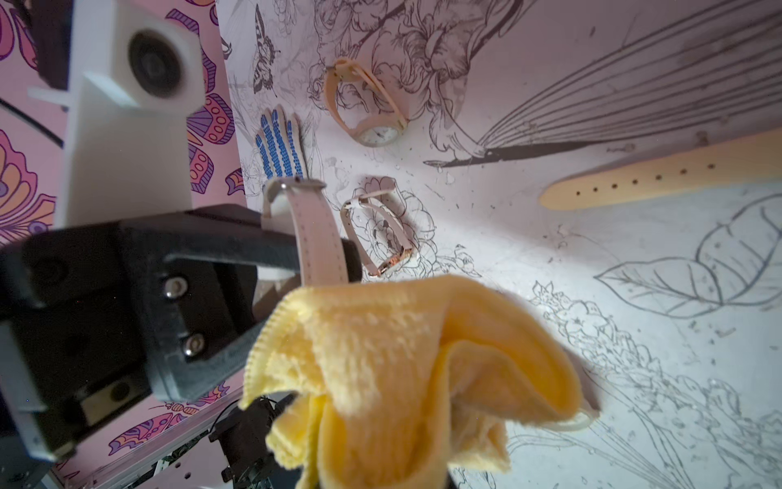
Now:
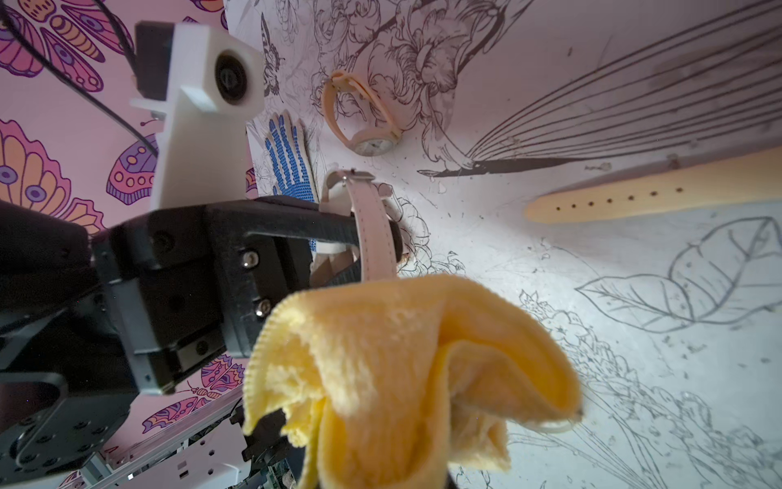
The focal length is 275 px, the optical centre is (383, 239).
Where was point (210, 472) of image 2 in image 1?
out of view
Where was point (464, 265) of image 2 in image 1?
[472, 259]
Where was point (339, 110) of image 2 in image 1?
[339, 102]
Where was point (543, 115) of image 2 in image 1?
[562, 98]
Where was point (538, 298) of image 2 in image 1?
[553, 289]
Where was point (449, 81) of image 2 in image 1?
[461, 67]
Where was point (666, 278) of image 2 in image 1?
[693, 260]
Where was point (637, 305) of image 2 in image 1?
[661, 291]
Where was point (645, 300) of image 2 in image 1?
[670, 285]
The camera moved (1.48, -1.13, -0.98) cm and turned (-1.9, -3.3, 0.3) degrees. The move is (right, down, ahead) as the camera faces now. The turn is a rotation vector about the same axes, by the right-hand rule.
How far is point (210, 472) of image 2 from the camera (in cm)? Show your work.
Match in image 1: out of view, so can't triangulate
Depth by eye ≈ 33.3 cm
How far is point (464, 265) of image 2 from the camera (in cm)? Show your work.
Match in image 1: (472, 259)
Lens distortion: small
Without the rotation = (472, 259) rotated by (1.9, 3.3, -0.3) degrees = (490, 250)
Disparity in x = 490 - 464 = 26 px
Pixels from centre = 490 - 383 = 107 px
Depth = (focal length · move right - pixels from centre · move ahead) / disparity = (275 · 1.48 - 107 · (-0.98)) / 26 = (407 - (-104.86)) / 26 = 511.86 / 26 = 19.7 cm
